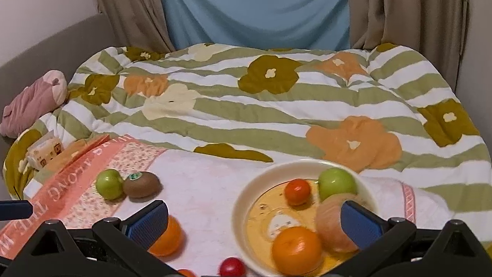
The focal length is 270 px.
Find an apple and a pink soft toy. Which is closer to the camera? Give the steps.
Apple: pixel (333, 180), depth ≈ 34.2 cm
Pink soft toy: pixel (45, 95), depth ≈ 92.3 cm
Depths: 34.2 < 92.3
Closer to the camera: apple
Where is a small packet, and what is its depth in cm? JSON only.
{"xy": [48, 147], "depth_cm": 80.3}
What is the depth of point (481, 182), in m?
0.478
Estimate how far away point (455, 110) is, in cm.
72.0
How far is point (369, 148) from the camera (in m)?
0.689
